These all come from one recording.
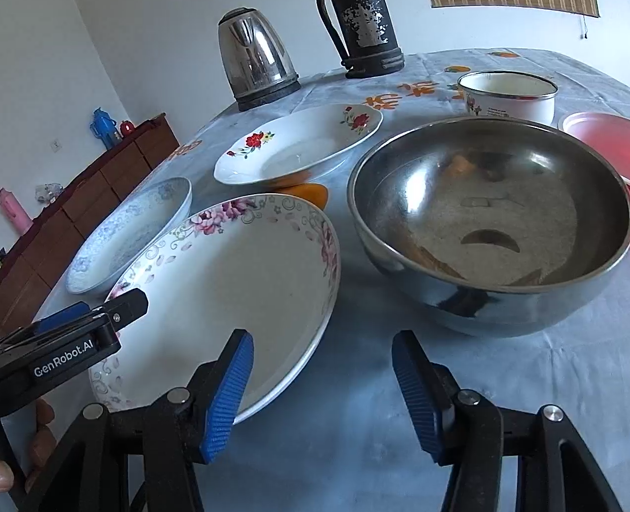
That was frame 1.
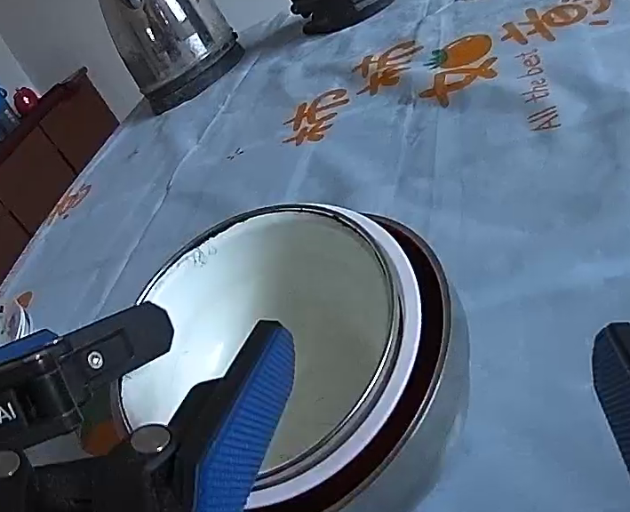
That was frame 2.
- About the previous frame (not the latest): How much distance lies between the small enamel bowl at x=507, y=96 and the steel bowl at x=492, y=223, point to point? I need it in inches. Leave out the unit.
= 5.8
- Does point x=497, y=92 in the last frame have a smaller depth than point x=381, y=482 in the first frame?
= No.
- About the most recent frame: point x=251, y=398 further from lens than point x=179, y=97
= No.
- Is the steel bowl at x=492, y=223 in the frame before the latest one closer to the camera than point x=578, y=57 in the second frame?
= Yes.
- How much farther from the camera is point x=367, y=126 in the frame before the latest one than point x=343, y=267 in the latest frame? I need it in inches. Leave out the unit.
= 3.7
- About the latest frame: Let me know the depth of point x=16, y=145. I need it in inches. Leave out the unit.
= 83.5
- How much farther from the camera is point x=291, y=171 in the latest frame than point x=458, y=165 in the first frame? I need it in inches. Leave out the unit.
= 9.6
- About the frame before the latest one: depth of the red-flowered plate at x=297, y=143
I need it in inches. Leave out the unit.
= 13.6
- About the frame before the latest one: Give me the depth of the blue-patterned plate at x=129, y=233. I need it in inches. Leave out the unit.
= 12.8
